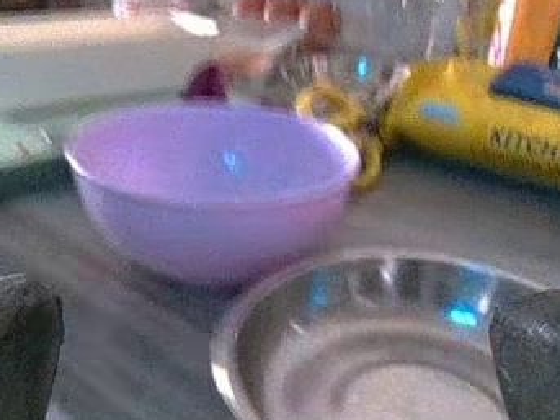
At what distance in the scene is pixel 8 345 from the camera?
75mm

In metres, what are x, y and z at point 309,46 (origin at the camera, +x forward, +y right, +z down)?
(0.745, 0.030, -0.176)

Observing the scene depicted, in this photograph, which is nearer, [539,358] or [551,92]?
[539,358]

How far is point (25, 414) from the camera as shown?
0.266 feet

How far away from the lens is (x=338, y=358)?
248mm

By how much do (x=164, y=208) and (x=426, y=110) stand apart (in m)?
0.244

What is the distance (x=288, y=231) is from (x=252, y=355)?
6.0 centimetres

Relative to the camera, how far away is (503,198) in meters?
0.427

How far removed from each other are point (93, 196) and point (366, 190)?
197 millimetres

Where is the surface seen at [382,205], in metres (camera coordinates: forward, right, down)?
(0.410, 0.061, -0.002)

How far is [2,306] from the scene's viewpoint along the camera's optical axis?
8.0cm

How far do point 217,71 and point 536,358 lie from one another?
0.382 meters

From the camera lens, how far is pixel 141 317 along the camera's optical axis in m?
0.289

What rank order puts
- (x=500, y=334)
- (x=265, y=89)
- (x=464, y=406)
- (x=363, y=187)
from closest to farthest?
1. (x=500, y=334)
2. (x=464, y=406)
3. (x=363, y=187)
4. (x=265, y=89)

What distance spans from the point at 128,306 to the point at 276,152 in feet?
0.377

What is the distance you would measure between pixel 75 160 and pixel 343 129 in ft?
0.647

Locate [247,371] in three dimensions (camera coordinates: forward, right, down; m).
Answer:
(0.226, -0.011, 0.056)

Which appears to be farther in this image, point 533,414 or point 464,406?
point 464,406

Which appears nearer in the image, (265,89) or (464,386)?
(464,386)

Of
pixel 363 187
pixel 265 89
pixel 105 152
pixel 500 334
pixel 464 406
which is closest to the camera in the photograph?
pixel 500 334

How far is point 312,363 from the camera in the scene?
0.243m

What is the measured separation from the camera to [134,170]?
345 mm

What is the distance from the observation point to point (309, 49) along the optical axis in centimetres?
74.4
